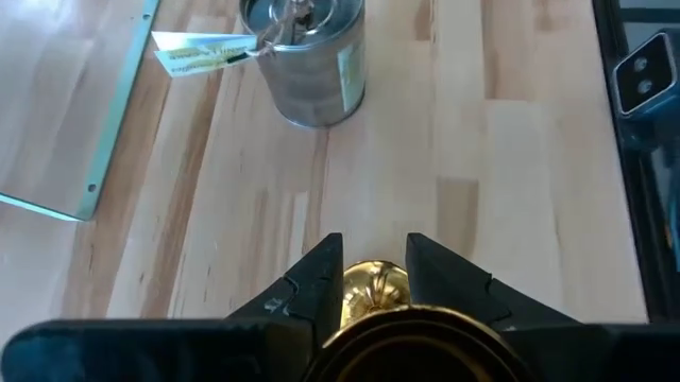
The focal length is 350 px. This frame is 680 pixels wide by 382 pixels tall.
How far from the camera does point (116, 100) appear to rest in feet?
0.971

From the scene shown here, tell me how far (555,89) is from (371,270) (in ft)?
0.701

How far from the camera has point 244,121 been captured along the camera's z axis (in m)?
0.285

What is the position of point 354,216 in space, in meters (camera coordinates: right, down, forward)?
(0.009, 0.017, 0.255)

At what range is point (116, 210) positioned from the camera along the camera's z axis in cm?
26.5

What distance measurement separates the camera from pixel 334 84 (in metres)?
0.229

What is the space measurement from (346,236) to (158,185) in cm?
15.4

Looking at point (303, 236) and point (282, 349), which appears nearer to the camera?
point (282, 349)

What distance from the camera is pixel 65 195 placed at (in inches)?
10.64

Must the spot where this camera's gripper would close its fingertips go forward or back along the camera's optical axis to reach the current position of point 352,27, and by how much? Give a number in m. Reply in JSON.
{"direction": "forward", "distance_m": 0.093}

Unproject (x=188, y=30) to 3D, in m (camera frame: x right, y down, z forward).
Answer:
(-0.143, -0.153, 0.319)

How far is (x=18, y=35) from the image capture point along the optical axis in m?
0.326

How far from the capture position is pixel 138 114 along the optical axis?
0.292m

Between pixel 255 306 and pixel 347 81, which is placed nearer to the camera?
pixel 255 306

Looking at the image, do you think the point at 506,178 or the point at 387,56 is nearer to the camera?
the point at 506,178

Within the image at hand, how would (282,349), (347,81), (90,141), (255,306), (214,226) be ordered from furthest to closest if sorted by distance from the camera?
(90,141) → (214,226) → (347,81) → (255,306) → (282,349)

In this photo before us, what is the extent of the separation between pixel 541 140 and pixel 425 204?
0.107 m

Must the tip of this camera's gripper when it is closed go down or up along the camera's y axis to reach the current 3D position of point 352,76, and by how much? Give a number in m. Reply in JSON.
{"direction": "up", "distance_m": 0.101}

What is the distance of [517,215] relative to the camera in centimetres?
25.0

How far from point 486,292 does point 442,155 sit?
0.212m

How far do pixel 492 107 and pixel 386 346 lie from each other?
0.868 feet

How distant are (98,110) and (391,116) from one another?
0.826ft

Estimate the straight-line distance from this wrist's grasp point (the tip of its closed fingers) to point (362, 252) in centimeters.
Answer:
13.9

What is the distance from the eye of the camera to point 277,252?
9.80 inches

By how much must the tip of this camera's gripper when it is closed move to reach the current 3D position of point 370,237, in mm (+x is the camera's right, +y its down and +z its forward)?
(10, 12, 140)

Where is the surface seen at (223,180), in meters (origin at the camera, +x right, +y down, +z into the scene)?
(-0.092, -0.010, 0.269)

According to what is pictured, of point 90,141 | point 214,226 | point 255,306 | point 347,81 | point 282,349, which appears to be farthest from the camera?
point 90,141
